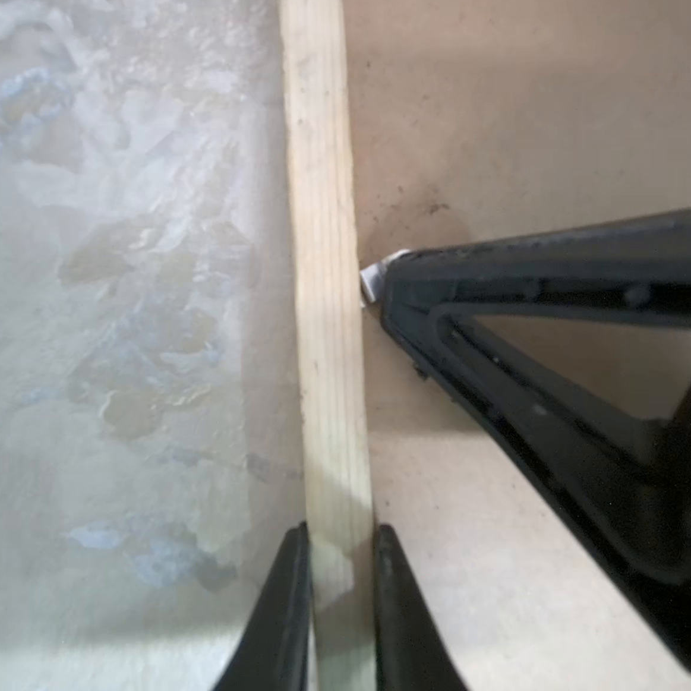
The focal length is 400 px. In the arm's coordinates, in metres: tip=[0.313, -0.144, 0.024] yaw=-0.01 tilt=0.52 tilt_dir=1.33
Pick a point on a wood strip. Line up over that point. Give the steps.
Wood strip: at (346, 652)
Going straight down, the gripper lands at: (332, 528)
Gap right in the picture ~ -0.002 m
Gap up in the picture ~ 0.000 m
Picture right, in the arm's axes = (cos(yaw), sin(yaw)) = (cos(-0.01), sin(-0.01)) = (1.000, -0.010)
Picture up, in the arm's axes = (-sin(yaw), cos(yaw)) = (0.010, 1.000)
Move = gap right * picture right + gap up * picture up = -0.002 * (1.000, -0.010) + 0.000 * (0.010, 1.000) = (-0.002, 0.000) m
New position = tip + move = (0.313, -0.144) + (-0.002, 0.000) = (0.311, -0.144) m
Distance to move = sqrt((-0.002)**2 + 0.000**2) = 0.002 m
Lined up before the move (within 0.02 m)? 0.002 < 0.02, so yes
